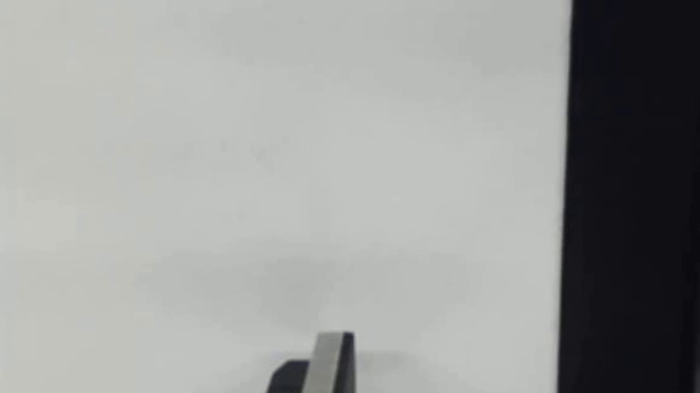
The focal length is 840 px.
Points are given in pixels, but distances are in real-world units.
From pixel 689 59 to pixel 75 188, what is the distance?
115 mm

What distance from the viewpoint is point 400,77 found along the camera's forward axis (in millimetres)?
154

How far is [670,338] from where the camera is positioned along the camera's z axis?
15.8 cm

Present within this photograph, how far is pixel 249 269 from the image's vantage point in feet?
0.523

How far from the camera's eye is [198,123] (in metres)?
0.156

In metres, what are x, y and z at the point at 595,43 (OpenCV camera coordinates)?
(0.045, -0.028, 0.151)

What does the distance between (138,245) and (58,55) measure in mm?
36

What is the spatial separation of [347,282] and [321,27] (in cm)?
4.7

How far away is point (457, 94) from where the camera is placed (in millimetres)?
154

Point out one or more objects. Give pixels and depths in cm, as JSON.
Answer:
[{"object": "black mat", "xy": [648, 6], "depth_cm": 15.0}]

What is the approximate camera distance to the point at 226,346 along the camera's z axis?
0.161 metres

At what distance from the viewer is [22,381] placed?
164 mm

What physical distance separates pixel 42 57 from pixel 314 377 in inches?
2.95

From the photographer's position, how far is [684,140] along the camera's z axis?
0.153m

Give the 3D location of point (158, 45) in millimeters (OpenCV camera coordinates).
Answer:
(-34, -26, 154)
